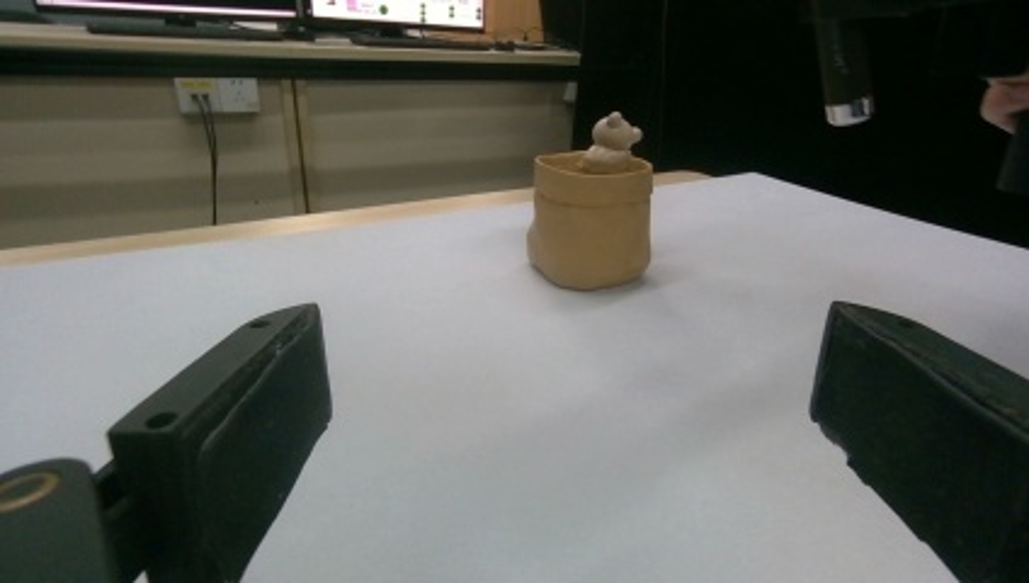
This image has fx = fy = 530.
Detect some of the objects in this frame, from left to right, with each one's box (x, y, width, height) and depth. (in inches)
- white power outlet: [175, 78, 85, 36]; 48.7 in
- brown fabric pouch: [527, 151, 126, 138]; 12.8 in
- beige toy bear: [580, 112, 63, 63]; 13.9 in

